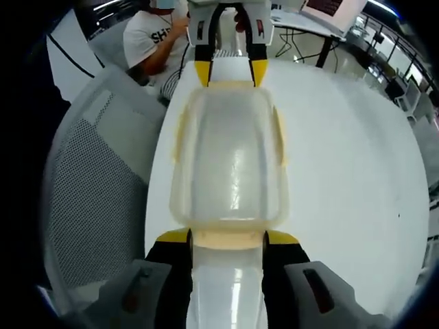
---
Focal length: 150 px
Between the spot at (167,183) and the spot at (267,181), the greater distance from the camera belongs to the spot at (167,183).
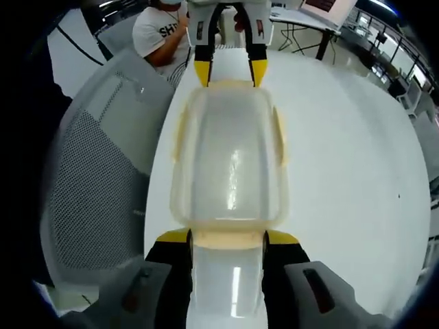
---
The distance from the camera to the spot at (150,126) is 27.5 cm.
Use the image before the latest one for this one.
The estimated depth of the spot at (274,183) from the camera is 18.9 cm.
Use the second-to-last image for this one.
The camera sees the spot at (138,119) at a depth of 23.8 cm.
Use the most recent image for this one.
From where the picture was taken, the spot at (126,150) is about 22.3 cm away.
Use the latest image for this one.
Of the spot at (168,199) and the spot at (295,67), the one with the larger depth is the spot at (295,67).
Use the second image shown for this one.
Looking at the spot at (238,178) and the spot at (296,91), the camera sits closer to the spot at (238,178).
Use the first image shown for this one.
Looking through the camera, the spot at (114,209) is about 18.6 cm away.
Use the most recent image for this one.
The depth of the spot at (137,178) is 24.3 cm.
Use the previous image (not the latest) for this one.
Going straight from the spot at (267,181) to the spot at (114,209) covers 24.8 cm.
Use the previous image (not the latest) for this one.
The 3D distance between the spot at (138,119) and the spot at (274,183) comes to 27.0 cm.
